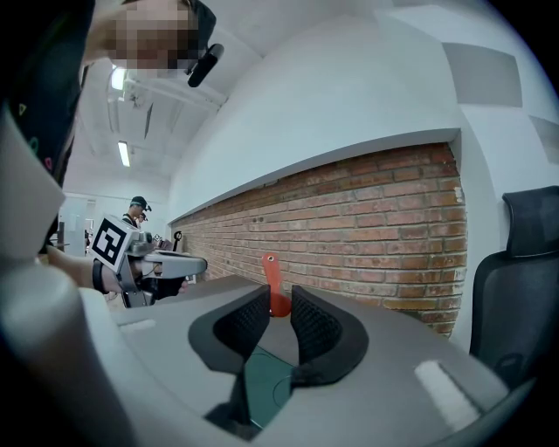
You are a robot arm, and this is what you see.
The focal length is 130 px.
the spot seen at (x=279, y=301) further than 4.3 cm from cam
Yes.
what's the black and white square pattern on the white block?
It's a fiducial marker, like an ArUco or AprilTag.
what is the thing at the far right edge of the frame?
black office chair
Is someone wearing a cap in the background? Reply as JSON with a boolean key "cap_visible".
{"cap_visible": true}
